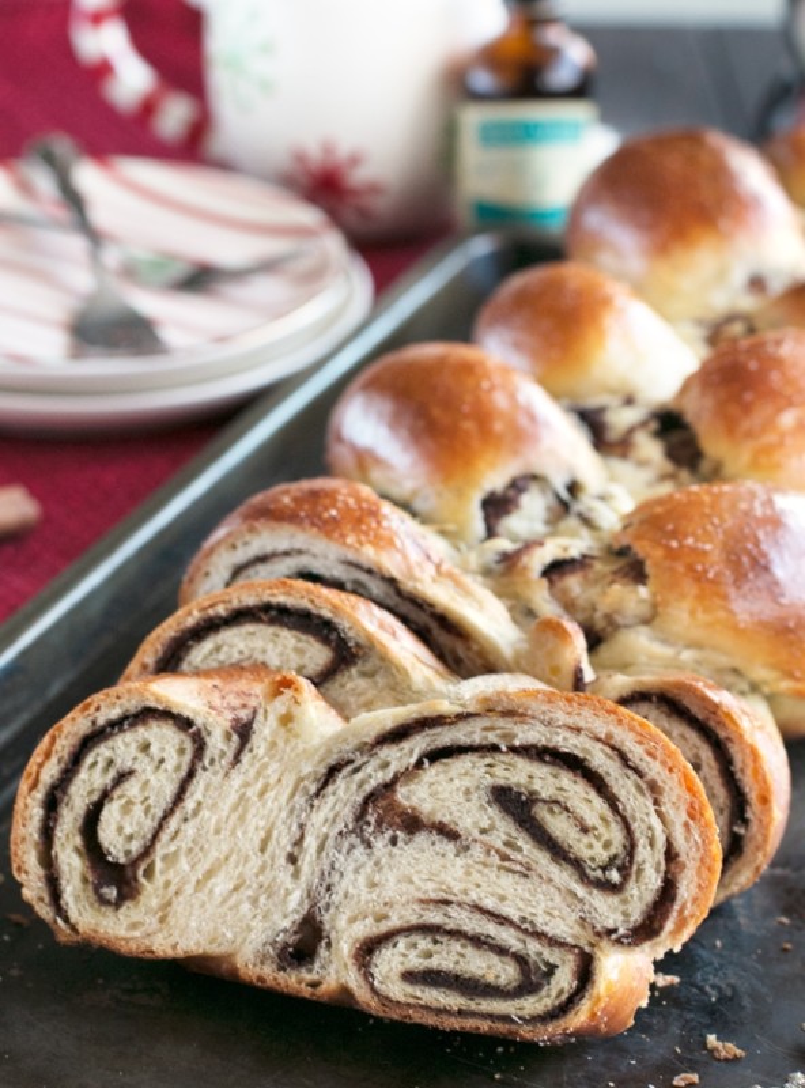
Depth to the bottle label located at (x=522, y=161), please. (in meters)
I'd estimate 0.954 meters.
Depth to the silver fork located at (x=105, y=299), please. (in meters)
I'd estimate 0.861 meters.
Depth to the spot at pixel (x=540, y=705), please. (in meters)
I'd estimate 0.603 meters.
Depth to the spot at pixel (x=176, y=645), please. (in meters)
I'd estimate 0.644 meters.
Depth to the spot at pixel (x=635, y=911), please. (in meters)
I'd estimate 0.608 meters.
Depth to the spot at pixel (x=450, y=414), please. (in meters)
I'd estimate 0.720 meters.
